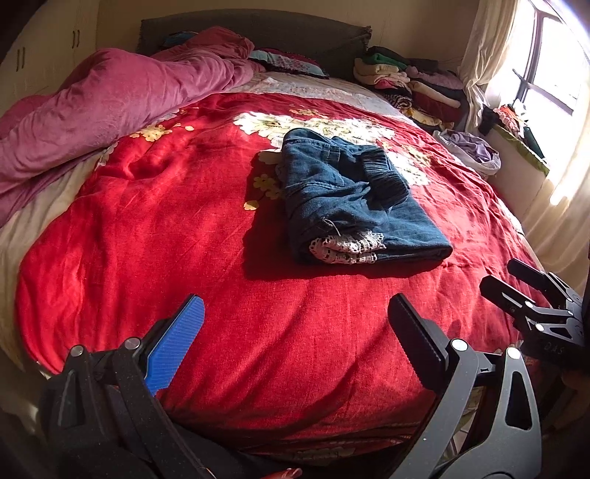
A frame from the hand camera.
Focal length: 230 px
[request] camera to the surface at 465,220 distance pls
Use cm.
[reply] 30.0 centimeters.
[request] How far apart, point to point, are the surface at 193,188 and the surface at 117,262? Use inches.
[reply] 4.8 inches.
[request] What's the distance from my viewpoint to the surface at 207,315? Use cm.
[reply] 15.4 centimeters.
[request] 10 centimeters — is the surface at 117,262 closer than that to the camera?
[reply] No.
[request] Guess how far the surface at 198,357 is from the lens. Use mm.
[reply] 133 millimeters.
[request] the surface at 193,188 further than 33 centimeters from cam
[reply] No.
